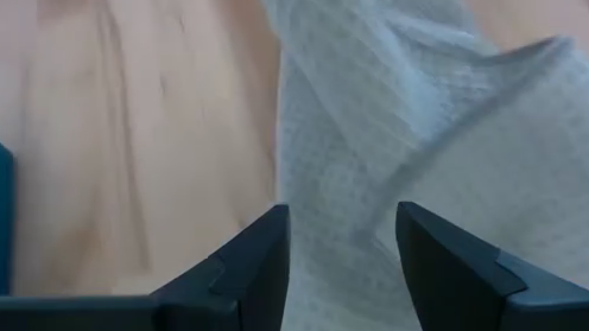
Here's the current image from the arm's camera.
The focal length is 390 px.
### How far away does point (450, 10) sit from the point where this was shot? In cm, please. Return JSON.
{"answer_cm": 23.3}

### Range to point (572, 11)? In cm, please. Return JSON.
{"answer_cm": 22.5}

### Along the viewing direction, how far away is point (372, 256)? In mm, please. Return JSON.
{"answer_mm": 184}

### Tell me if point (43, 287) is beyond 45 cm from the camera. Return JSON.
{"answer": false}

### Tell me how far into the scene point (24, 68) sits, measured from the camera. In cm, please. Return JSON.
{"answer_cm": 28.1}

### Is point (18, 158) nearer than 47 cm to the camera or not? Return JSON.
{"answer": true}

